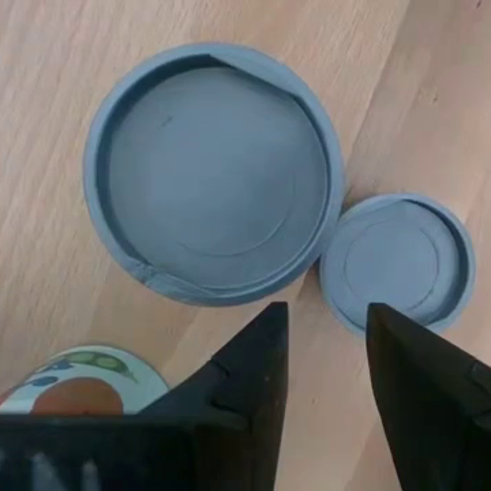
Tell me the along-axis distance from the gripper's tips to the small can at (93, 381). 2.3 cm
what's the in-plane offset to the small can at (93, 381) from the tool tip's line left: 7.3 cm, down: 3.6 cm
